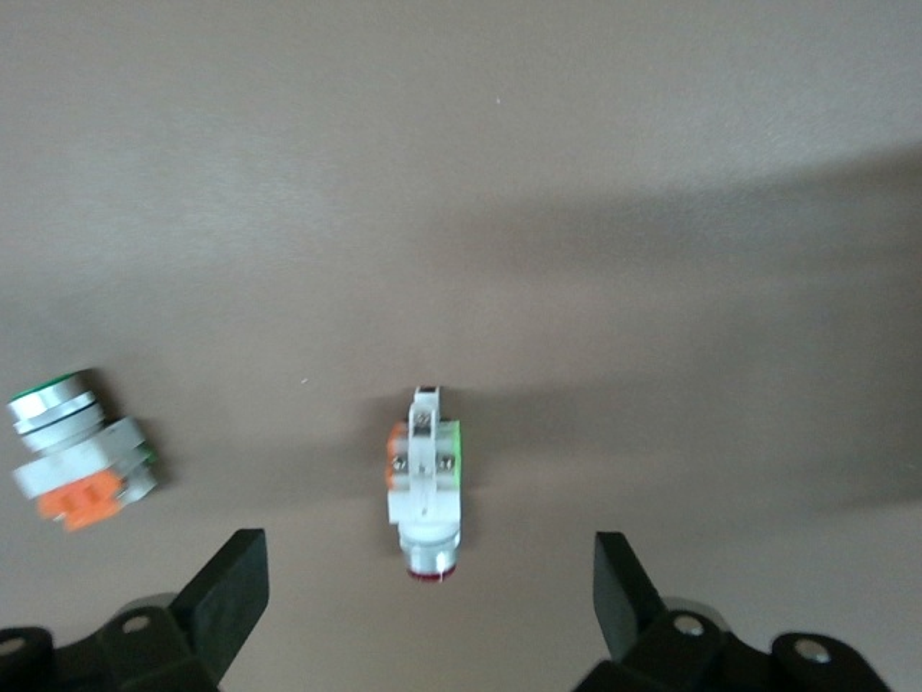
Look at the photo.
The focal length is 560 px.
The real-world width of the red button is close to 30 mm.
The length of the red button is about 84 mm.
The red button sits 228 mm from the camera.
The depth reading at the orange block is 236 mm.
